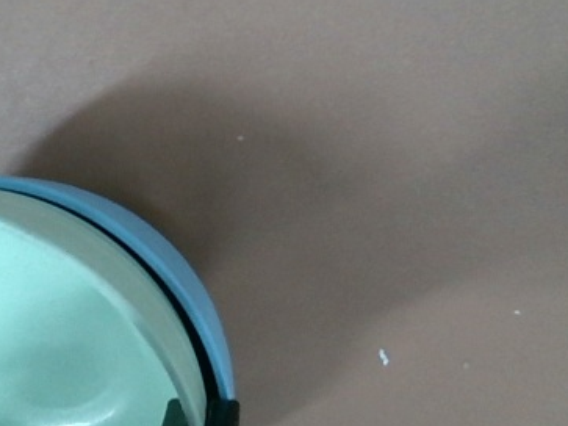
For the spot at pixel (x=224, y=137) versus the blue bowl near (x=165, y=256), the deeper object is the spot at pixel (x=224, y=137).
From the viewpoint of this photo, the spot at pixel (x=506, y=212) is 8 inches away.
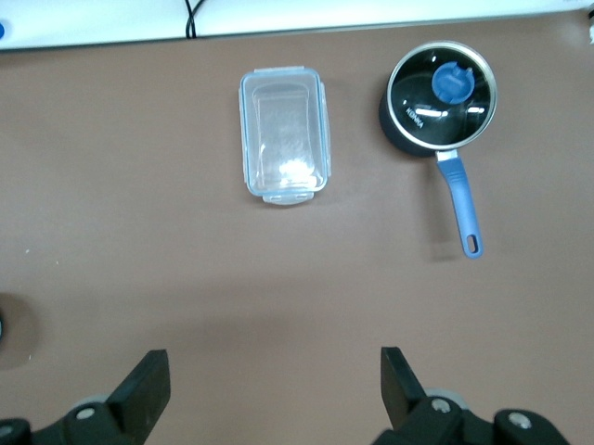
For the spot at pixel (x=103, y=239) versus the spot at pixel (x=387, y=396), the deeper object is the spot at pixel (x=103, y=239).
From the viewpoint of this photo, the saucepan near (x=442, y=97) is 23 inches away.
